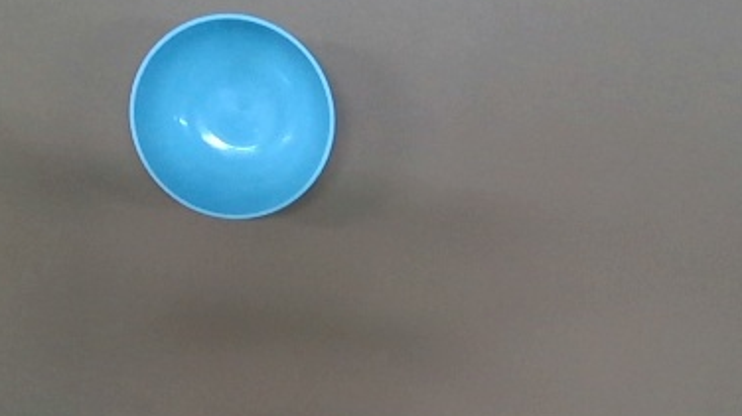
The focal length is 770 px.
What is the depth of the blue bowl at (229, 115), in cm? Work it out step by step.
Actual span ≈ 13.4 cm
Edge pixels: (231, 14), (231, 217)
Apparent span = 217 - 14 = 203 px
Distance from the camera = focal length * actual span / apparent span = 770 * 13.4 / 203 = 50.8 cm
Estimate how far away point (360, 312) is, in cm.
60.5
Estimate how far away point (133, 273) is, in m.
0.591
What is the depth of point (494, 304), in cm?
60.5
